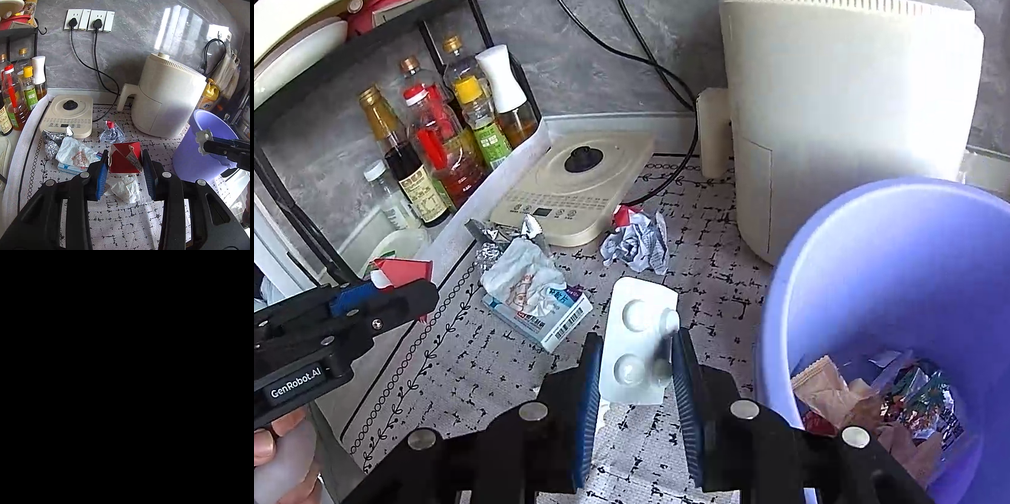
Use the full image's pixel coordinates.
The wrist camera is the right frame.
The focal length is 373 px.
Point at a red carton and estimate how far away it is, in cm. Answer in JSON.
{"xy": [402, 268], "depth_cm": 16.8}
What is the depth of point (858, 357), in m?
0.245
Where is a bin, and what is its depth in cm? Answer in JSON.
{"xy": [937, 218], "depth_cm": 15.7}
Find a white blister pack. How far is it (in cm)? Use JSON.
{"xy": [641, 345], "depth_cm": 12.7}
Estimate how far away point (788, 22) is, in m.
0.176
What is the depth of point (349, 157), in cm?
47.5
